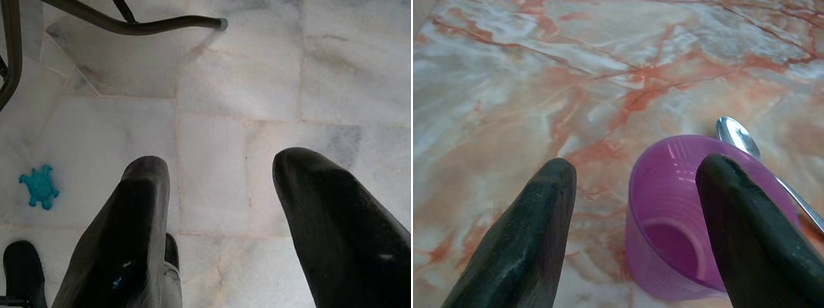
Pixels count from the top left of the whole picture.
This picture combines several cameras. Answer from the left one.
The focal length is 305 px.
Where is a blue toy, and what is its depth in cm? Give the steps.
Pixel: (38, 188)
Edges: (33, 168), (46, 209)
Size in pixels = sqrt((46 - 33)^2 + (209 - 168)^2) = 43 px
Physical size: about 9.2 cm
Depth = focal length * physical size / size in pixels = 305 * 9.2 / 43 = 65.3 cm
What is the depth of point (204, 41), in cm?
70.1
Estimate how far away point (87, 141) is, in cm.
66.6
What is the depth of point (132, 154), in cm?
66.3
